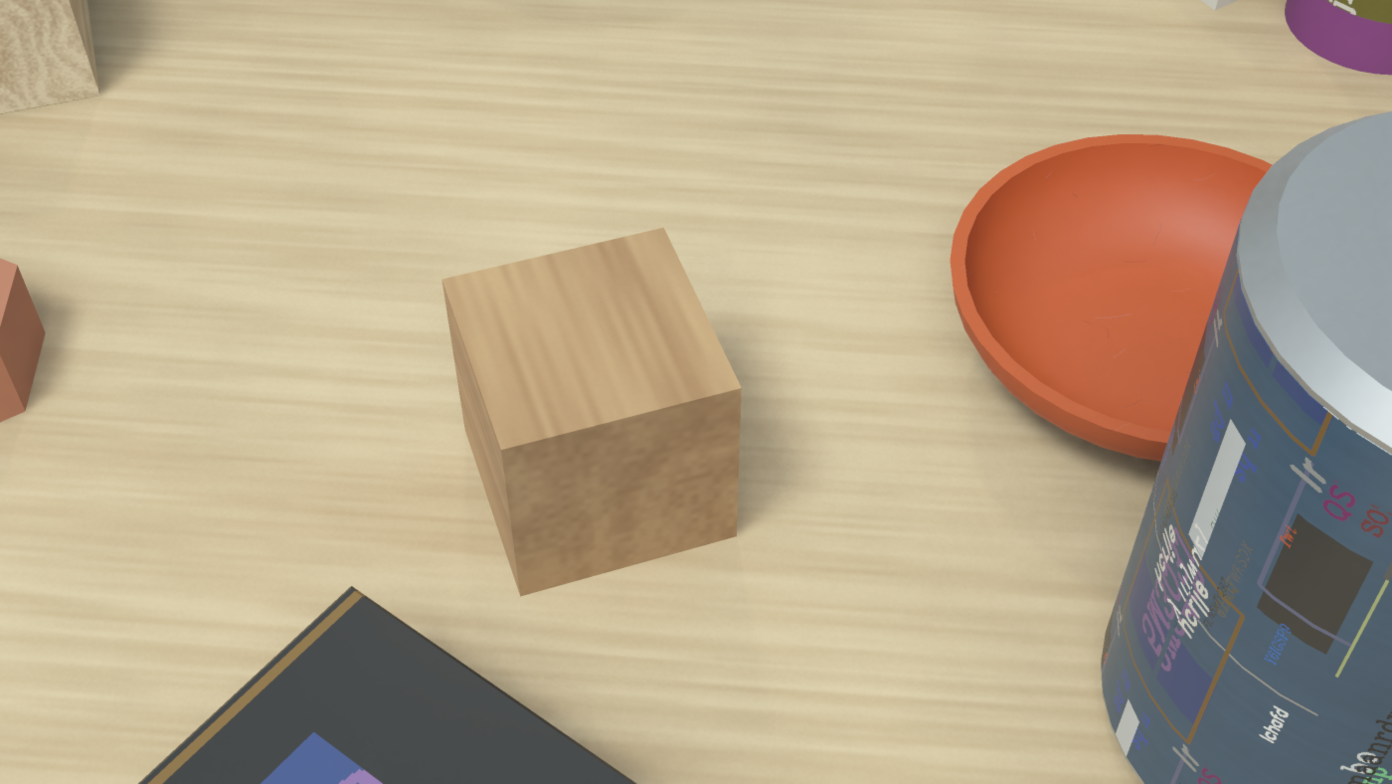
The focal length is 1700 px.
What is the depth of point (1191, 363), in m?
0.35
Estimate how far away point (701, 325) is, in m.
0.30
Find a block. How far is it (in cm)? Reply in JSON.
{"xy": [596, 408], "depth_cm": 29.2}
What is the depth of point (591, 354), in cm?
30.0
